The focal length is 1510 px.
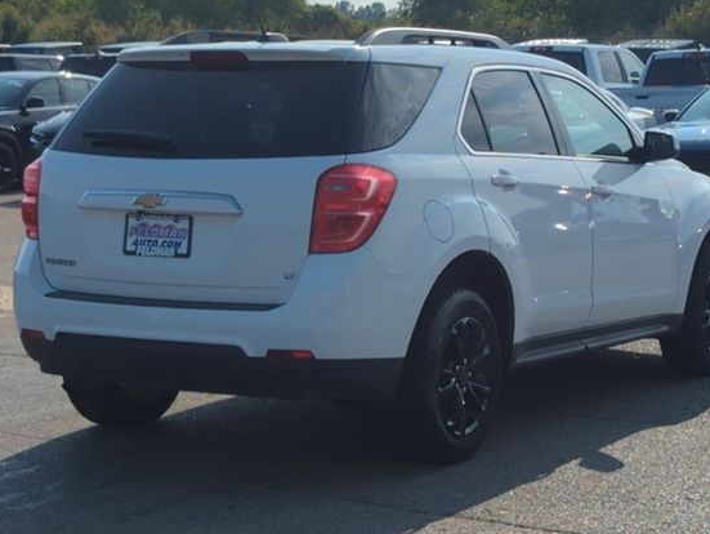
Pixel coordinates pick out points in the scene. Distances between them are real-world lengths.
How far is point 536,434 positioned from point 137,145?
223 centimetres

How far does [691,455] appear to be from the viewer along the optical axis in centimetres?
627

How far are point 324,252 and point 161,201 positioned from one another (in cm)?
71

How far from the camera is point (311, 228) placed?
5.56 meters

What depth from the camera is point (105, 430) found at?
716 cm

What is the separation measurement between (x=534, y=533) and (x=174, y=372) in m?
1.47

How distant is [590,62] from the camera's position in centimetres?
903

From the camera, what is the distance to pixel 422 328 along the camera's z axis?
5882mm

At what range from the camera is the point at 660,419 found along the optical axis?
697 centimetres

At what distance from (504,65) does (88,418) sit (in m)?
2.52

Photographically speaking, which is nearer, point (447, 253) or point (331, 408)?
point (447, 253)

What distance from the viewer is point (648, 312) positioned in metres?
7.38

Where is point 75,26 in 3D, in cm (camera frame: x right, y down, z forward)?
(-117, -101, 631)

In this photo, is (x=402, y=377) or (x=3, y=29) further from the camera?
(x=3, y=29)

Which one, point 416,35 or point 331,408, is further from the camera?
point 331,408

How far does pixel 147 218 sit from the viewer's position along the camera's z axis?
5.86 metres

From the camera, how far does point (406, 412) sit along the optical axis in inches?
233

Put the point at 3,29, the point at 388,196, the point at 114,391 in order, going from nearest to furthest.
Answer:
the point at 388,196 < the point at 114,391 < the point at 3,29

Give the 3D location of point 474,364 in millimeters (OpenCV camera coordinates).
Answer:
(494, 401, 6213)

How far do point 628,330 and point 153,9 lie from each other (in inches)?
128

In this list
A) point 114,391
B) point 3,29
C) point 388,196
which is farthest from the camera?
point 3,29

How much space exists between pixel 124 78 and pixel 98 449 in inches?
67.6

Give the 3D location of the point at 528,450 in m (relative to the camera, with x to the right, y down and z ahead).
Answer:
(0.75, 0.79, 6.48)
